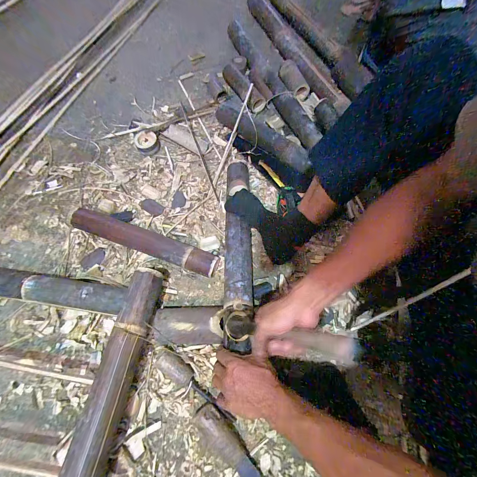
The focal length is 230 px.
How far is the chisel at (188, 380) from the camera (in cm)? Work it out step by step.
Edge pixels: (155, 350), (233, 423)
Real size ≈ 23.2 cm
Apparent size = √((233 - 155)² + (423 - 350)²) = 107 px
Depth = focal length × real size / apparent size = 230 × 23.2 / 107 = 49.9 cm
